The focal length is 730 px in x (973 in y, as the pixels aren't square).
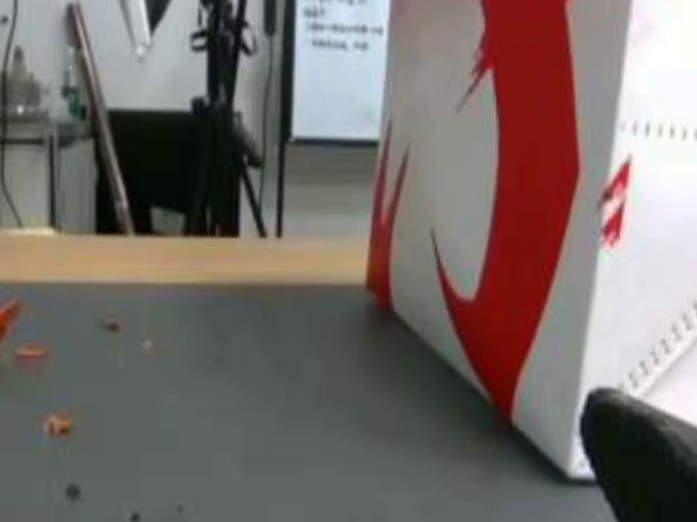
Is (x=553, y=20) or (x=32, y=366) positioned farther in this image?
(x=32, y=366)

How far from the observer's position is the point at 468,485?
0.894 ft

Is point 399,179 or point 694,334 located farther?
point 399,179

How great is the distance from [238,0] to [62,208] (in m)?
0.654

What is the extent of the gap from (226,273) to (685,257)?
39.8 centimetres

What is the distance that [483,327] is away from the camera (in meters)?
0.351

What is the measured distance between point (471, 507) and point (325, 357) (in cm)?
16.0

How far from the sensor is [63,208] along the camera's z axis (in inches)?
78.88

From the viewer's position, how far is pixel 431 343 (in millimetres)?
420

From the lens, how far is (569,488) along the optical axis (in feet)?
0.909

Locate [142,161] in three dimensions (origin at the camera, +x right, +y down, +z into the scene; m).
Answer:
(-0.781, -0.283, 2.727)

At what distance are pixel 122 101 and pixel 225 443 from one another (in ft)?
8.424

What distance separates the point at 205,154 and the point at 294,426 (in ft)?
6.299

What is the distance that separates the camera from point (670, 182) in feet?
0.903

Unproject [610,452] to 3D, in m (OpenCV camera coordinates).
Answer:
(0.041, 0.023, 0.122)

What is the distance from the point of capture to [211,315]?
47.5 centimetres

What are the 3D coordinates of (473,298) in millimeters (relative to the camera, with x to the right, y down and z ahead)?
(57, 14, 361)

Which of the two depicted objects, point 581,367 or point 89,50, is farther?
point 89,50

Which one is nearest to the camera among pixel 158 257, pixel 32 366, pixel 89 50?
pixel 32 366

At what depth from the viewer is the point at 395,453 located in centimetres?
29.2

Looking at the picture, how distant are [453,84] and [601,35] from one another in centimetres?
11.1

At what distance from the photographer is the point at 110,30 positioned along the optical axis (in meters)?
2.627

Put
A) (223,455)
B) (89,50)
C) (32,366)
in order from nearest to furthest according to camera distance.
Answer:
(223,455)
(32,366)
(89,50)
